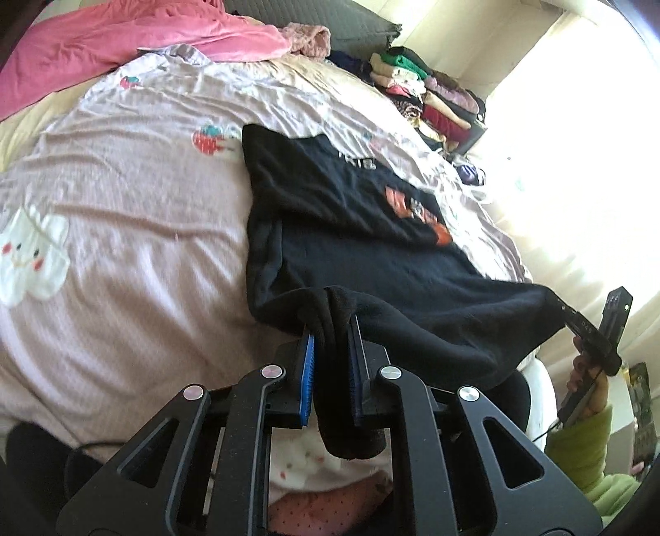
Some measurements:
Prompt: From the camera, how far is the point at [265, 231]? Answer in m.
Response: 0.235 m

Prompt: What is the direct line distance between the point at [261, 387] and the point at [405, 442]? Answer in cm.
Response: 4.4 cm

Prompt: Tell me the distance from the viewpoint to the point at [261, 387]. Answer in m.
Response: 0.068 m

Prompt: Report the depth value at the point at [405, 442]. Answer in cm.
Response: 4.8 cm

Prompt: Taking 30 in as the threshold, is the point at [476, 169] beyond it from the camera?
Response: Yes

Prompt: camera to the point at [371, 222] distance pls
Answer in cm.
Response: 32.0 cm

